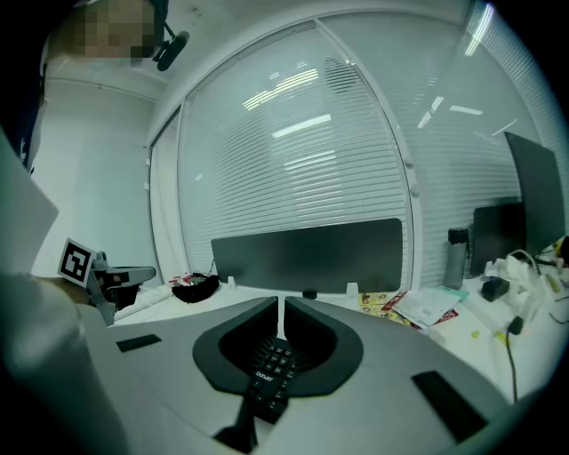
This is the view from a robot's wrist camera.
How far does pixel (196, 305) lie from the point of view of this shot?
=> 461 millimeters
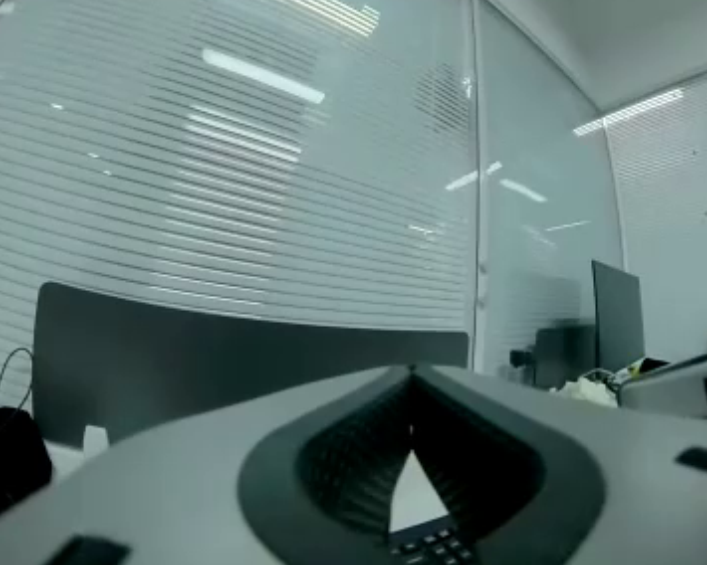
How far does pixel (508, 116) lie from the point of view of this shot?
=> 839 millimeters
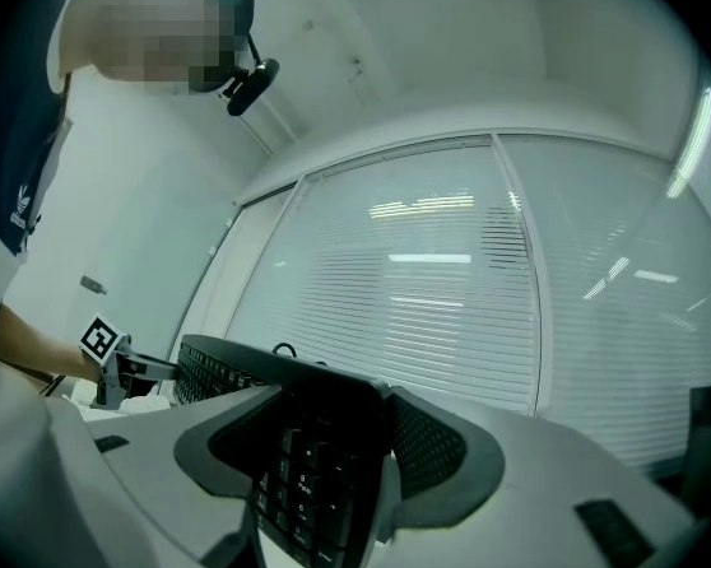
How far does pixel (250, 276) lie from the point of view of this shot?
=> 971 millimeters
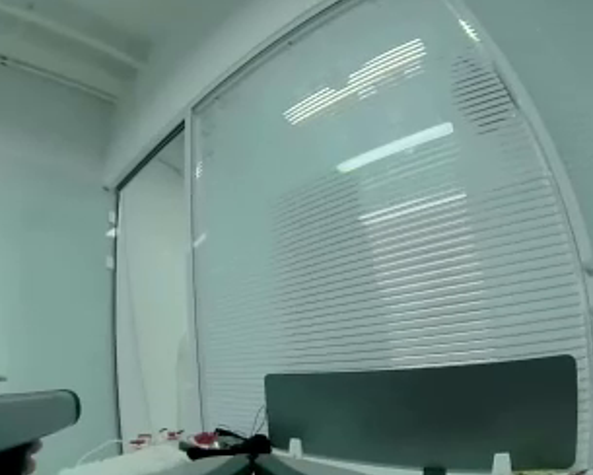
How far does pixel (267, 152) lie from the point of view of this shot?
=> 1134 millimeters
